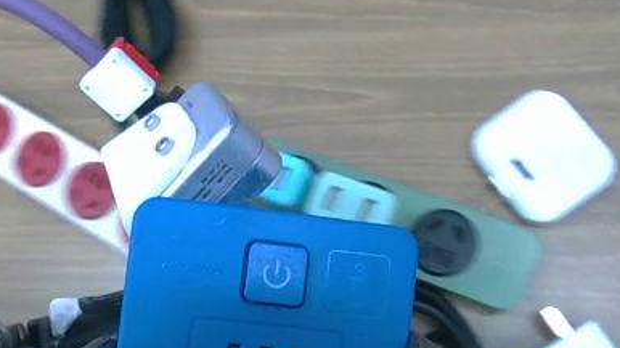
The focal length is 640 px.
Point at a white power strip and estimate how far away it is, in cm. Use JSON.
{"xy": [50, 165], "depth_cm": 39.8}
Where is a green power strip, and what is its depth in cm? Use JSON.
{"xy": [479, 257], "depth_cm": 33.5}
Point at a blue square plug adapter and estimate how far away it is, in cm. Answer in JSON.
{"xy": [262, 342], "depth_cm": 12.7}
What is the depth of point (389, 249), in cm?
13.0
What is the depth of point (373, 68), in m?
0.392
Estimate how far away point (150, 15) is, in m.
0.410
